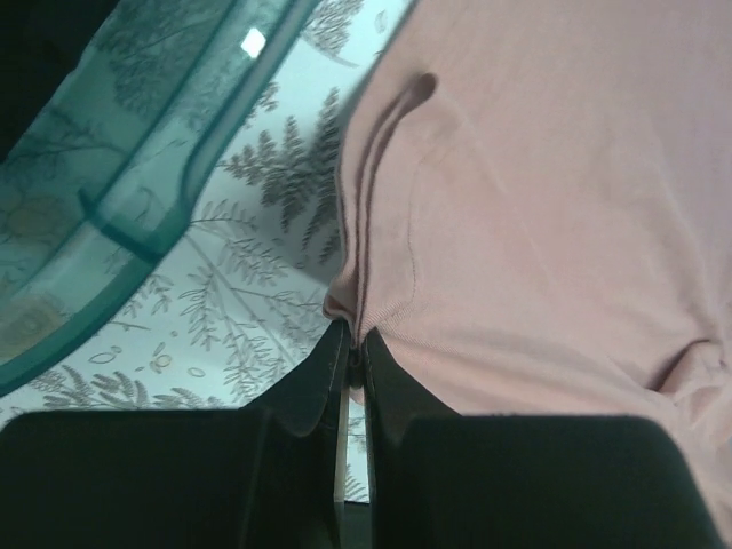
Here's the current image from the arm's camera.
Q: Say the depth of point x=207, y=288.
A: Roughly 7.4in from the viewpoint.
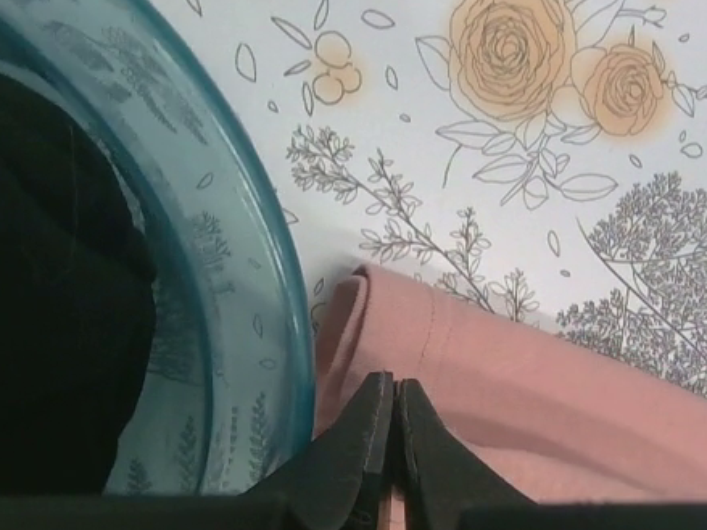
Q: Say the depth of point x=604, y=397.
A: Roughly 7.9in from the viewpoint.
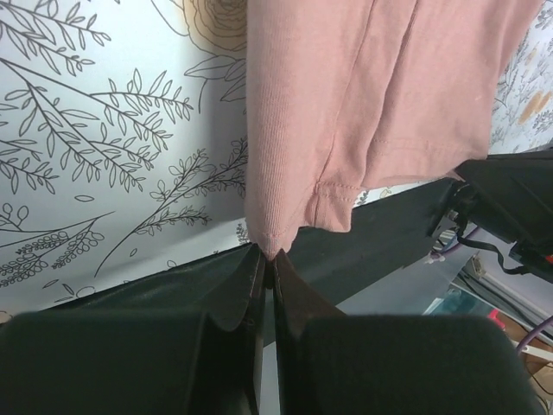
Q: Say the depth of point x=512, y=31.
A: Roughly 9.1in from the viewpoint.
